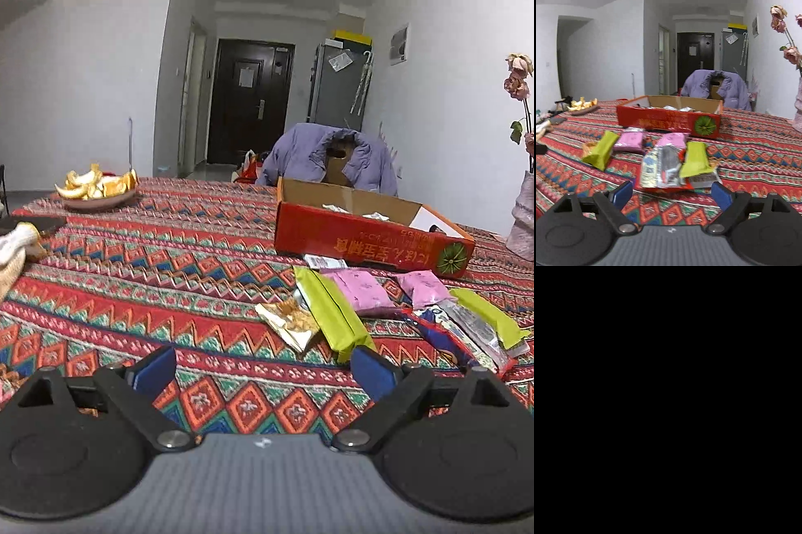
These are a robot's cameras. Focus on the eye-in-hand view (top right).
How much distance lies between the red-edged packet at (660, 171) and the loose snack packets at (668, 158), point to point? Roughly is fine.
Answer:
4 centimetres.
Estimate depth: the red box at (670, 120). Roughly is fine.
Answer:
42 centimetres.
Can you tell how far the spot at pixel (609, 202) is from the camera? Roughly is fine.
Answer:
7 centimetres.
